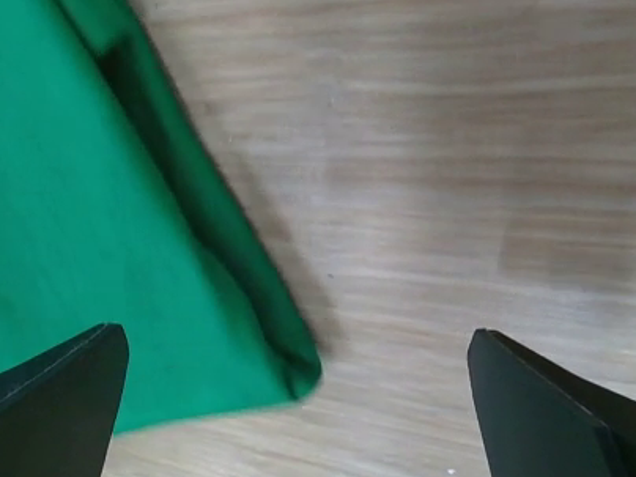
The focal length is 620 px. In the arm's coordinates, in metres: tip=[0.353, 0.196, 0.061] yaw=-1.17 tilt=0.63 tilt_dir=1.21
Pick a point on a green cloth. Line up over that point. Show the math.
Green cloth: at (13, 189)
Where the gripper would land: (366, 268)
Gap right in the image ≈ -0.131 m
Gap up in the image ≈ 0.008 m
Image right, in the arm's axes = (cos(yaw), sin(yaw)) = (cos(-1.17), sin(-1.17)) = (0.390, -0.921)
Image up, in the arm's axes = (-sin(yaw), cos(yaw)) = (0.921, 0.390)
Move = gap right * image right + gap up * image up = -0.131 * (0.390, -0.921) + 0.008 * (0.921, 0.390) = (-0.044, 0.124) m
Target = tip + move = (0.353, 0.196) + (-0.044, 0.124) = (0.309, 0.320) m
Length of the move = sqrt((-0.044)^2 + 0.124^2) = 0.132 m
Lined up before moving (within 0.02 m)? 0.132 >= 0.02, so no
